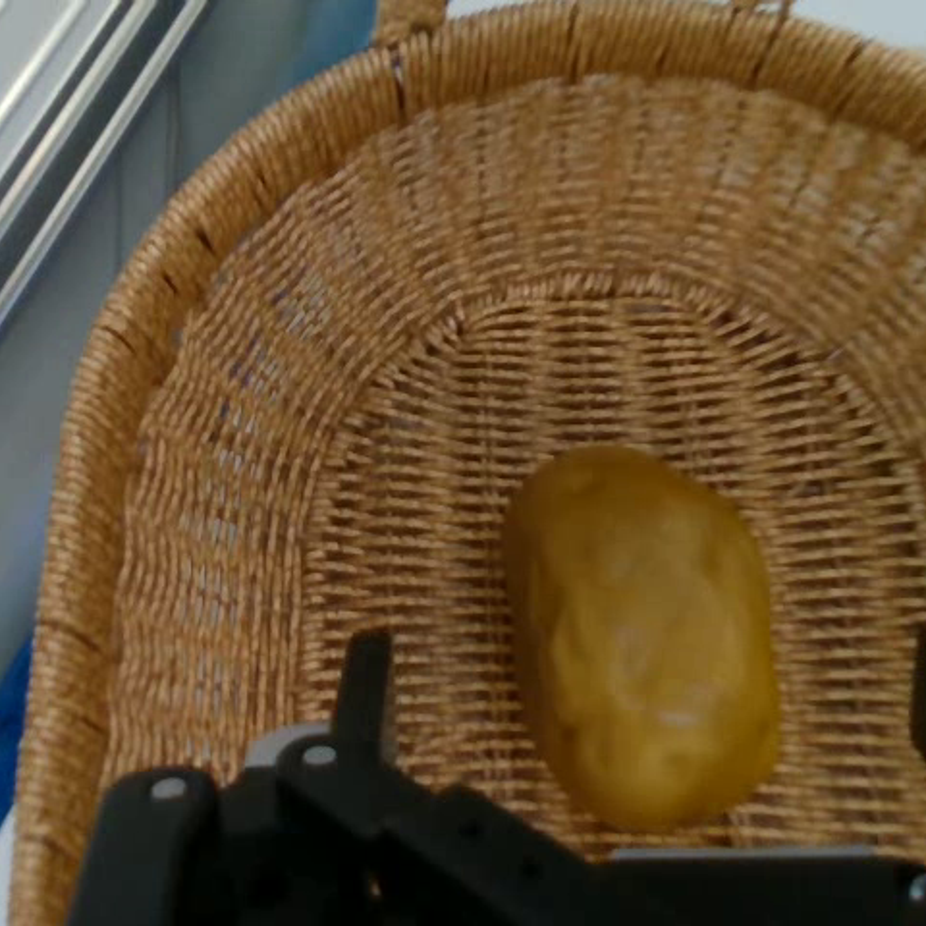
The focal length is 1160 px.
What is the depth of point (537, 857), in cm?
10.5
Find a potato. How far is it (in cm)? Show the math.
Location: (643, 635)
Opposite edges: (623, 447), (665, 832)
Apparent span = sqrt((665 - 623)^2 + (832 - 447)^2) = 387 px
Physical span ≈ 9.3 cm
Depth = focal length * physical span / apparent span = 1160 * 9.3 / 387 = 27.9 cm
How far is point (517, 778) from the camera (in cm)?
30.0
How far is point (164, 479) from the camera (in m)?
0.299
